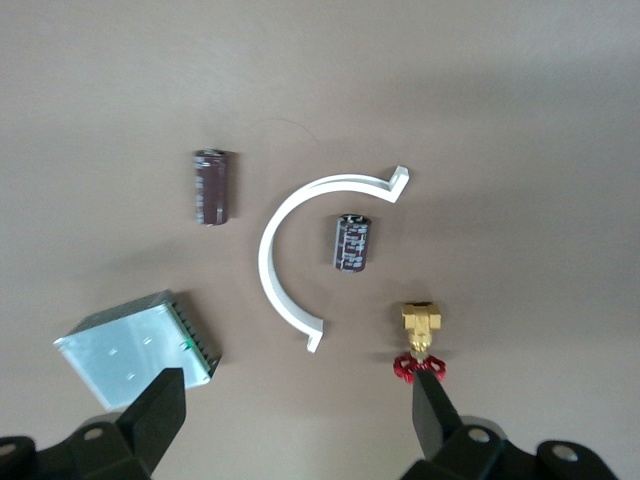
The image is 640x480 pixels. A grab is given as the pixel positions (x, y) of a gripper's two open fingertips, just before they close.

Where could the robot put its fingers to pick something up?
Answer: [[192, 184], [240, 187]]

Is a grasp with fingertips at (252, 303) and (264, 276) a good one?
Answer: No

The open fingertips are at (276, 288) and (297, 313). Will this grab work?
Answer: No

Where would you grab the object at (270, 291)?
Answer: [[258, 220], [287, 233]]

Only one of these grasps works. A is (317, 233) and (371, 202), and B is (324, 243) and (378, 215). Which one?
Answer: B

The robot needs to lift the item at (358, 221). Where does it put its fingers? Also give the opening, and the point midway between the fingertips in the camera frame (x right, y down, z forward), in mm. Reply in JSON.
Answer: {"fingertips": [[324, 236], [378, 241]], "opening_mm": 50, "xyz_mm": [26, -5, 360]}

